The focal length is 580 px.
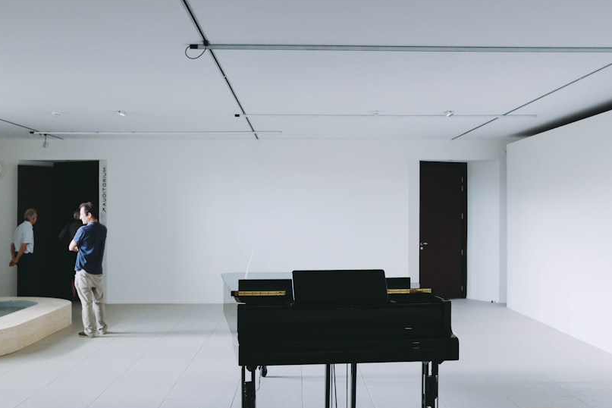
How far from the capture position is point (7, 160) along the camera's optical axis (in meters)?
9.68

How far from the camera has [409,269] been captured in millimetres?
9565

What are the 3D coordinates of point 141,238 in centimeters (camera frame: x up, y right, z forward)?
(-57, -269, 957)

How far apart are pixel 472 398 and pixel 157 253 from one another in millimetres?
6230

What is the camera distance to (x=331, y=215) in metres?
9.56

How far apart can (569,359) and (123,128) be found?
647cm

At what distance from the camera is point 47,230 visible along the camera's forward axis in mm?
10247

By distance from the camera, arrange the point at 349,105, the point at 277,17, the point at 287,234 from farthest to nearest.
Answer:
the point at 287,234 > the point at 349,105 > the point at 277,17

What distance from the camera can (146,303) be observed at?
9.55 metres

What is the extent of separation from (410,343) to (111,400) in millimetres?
2545

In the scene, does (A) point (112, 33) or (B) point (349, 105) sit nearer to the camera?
(A) point (112, 33)

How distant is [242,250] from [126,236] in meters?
1.91

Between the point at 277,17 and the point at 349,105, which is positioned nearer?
the point at 277,17

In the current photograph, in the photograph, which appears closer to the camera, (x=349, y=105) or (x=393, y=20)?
(x=393, y=20)

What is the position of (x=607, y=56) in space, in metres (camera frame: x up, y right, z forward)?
(1.15, 2.36, 4.55)

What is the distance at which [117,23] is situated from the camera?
12.7ft

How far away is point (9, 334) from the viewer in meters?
6.09

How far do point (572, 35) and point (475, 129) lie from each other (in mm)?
4348

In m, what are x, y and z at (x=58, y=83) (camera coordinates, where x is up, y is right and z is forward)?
(1.13, -2.33, 5.57)

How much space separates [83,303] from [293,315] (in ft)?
14.2

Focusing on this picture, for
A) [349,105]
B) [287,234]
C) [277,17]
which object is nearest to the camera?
[277,17]

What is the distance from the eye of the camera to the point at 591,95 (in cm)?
606

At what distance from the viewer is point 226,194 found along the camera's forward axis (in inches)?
378
